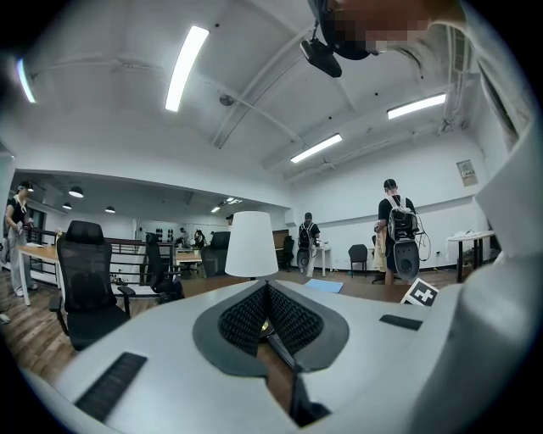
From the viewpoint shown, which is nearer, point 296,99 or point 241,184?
point 296,99

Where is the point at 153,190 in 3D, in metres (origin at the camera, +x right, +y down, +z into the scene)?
(-5.387, -1.267, 4.677)

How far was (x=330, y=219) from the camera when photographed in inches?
149.19

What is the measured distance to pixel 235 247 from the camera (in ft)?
1.097

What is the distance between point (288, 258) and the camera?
4.646m

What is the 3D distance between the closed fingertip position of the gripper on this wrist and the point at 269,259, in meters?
0.242

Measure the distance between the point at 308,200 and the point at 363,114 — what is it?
9.987 feet

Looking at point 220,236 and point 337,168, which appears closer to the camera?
point 220,236

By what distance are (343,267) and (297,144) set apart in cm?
382.0

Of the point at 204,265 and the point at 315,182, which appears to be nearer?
the point at 204,265

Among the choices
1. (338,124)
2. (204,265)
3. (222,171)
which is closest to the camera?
(204,265)

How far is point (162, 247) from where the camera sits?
83.49 inches

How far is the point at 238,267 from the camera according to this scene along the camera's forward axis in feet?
1.019

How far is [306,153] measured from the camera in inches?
103.25

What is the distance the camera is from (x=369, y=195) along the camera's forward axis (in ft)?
9.696

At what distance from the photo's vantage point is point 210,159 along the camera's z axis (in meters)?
2.910

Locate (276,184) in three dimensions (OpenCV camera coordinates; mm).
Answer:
(246, -1171, 4422)

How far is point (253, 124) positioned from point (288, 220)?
3.430 m

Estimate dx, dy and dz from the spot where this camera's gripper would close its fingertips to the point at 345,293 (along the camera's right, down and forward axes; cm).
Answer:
(38.1, 33.6, 42.7)

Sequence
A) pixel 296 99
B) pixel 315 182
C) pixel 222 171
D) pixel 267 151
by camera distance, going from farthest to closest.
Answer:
pixel 315 182 → pixel 267 151 → pixel 222 171 → pixel 296 99

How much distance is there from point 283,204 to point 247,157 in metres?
2.027

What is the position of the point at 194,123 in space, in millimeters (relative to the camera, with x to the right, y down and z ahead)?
(-1744, -2215, 2348)

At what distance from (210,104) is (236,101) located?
1.876 feet

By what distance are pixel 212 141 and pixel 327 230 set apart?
422.3cm

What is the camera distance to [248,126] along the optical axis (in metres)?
2.618

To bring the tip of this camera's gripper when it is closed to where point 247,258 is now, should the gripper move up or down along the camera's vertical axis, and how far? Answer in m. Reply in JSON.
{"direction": "down", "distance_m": 0.053}

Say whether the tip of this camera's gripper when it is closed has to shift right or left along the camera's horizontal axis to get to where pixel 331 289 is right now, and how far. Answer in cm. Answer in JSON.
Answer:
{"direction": "right", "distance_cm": 33.1}
